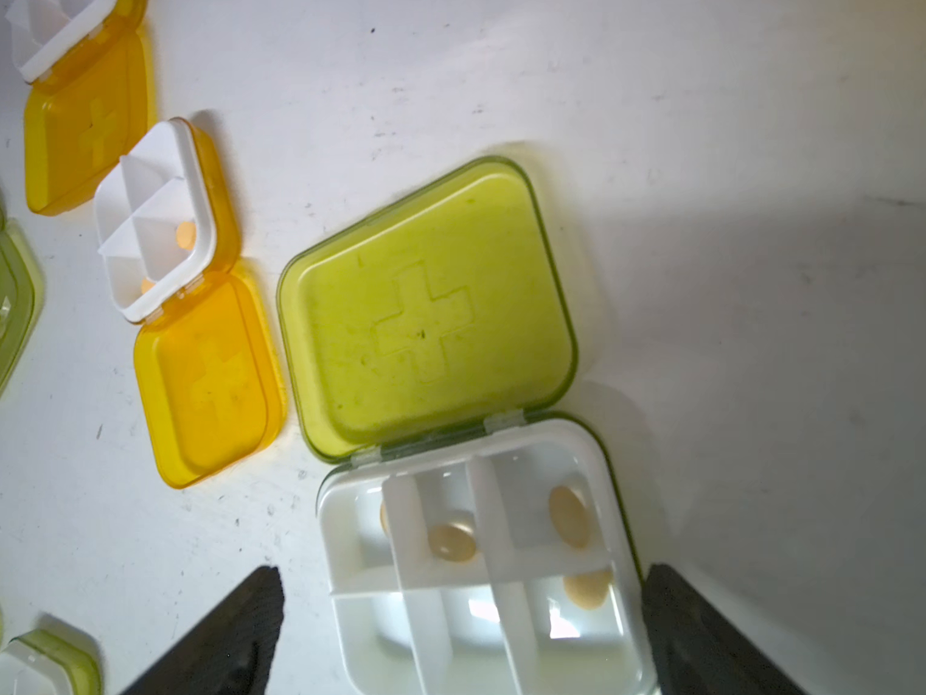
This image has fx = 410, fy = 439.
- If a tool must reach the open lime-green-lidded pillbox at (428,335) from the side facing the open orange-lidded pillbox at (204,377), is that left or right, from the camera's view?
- Left.
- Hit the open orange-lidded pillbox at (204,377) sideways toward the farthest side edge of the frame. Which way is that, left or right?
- Right.
